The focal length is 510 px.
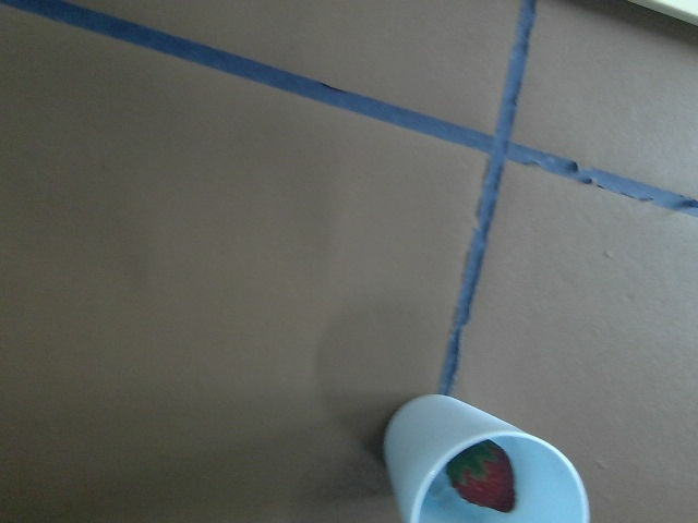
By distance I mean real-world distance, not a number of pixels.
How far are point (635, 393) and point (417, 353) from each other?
0.140 metres

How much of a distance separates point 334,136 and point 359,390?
0.139 meters

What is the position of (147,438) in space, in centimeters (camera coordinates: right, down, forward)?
(-10.5, 9.1, 26.4)

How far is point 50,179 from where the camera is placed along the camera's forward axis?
0.249 meters

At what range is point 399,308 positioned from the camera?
0.281m

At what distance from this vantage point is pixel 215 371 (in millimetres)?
267

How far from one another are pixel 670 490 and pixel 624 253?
6.04 inches

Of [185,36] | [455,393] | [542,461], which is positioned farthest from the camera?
[455,393]

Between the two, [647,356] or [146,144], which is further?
[647,356]

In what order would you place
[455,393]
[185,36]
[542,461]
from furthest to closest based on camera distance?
[455,393], [185,36], [542,461]

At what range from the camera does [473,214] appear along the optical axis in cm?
28.4

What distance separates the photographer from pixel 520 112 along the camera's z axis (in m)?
0.285

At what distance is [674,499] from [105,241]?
1.206ft

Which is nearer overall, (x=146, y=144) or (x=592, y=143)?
(x=146, y=144)

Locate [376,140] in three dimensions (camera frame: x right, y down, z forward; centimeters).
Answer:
(1.5, -6.7, 27.3)

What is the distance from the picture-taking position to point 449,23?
0.276 metres

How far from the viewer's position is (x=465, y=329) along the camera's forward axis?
0.287 metres

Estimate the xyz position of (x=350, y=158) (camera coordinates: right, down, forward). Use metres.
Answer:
(0.001, -0.057, 0.272)

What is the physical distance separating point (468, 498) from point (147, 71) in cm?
26.9

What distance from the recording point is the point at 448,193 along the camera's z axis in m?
0.281

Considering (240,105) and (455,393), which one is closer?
(240,105)

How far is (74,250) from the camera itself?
0.253 metres

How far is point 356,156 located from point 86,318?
0.162 metres
